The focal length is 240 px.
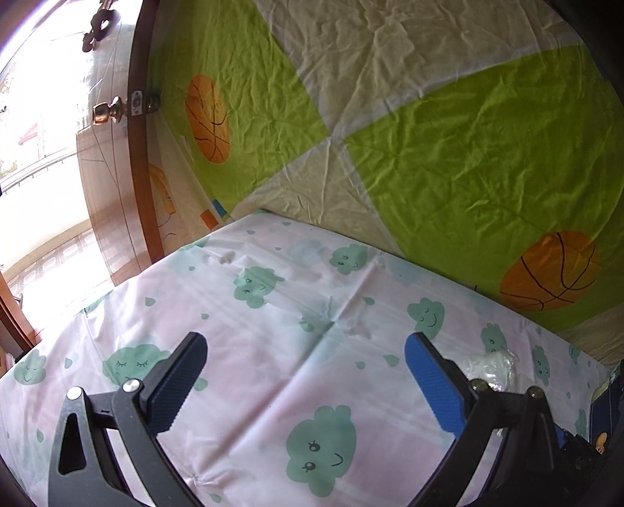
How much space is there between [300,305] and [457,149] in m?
0.220

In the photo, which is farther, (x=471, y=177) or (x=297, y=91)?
(x=297, y=91)

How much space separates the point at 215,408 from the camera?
13.6 cm

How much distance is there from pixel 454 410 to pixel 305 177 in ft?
0.961

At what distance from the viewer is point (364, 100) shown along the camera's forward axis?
19.7cm

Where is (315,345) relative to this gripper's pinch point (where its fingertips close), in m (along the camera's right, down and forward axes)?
(0.009, 0.030, 0.060)

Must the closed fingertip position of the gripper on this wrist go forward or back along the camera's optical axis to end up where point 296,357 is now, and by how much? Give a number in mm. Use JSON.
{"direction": "forward", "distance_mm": 49}

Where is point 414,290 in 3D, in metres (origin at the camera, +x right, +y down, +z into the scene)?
(0.132, 0.028, 0.265)

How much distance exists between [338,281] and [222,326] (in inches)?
5.29

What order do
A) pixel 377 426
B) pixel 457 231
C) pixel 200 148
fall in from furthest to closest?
pixel 200 148, pixel 457 231, pixel 377 426

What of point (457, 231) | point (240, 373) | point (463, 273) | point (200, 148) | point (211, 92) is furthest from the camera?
point (200, 148)

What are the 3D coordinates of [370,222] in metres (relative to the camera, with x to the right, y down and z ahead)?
(0.082, -0.055, 0.286)

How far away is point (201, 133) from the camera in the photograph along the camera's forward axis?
0.358m

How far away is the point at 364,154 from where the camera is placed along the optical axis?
23.3 centimetres

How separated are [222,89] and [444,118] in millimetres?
306

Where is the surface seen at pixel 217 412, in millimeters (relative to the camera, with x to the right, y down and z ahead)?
(-60, 100, 133)

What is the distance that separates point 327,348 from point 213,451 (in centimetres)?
12.1

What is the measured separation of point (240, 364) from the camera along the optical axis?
0.168m

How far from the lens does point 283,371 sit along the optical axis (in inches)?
6.63

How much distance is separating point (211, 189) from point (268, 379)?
40.3 centimetres

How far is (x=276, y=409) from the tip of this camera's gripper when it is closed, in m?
0.067

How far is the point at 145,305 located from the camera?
19.7 centimetres

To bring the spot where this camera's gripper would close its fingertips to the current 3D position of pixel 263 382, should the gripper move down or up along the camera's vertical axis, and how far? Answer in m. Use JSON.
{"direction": "down", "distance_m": 0.050}

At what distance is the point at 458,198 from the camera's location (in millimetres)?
202

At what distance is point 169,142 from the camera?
42.6cm

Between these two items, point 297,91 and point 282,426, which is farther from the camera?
point 297,91

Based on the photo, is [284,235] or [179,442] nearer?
[179,442]
